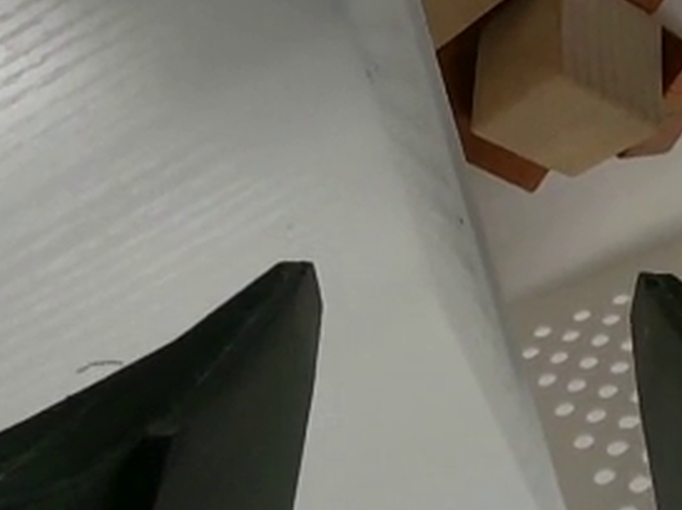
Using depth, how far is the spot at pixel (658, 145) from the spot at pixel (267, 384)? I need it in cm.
16.8

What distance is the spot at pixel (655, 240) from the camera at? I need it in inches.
10.9

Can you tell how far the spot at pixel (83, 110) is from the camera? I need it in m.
0.233

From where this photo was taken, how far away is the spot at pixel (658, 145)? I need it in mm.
255

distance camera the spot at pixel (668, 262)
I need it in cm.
27.6

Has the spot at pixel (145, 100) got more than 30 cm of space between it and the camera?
no

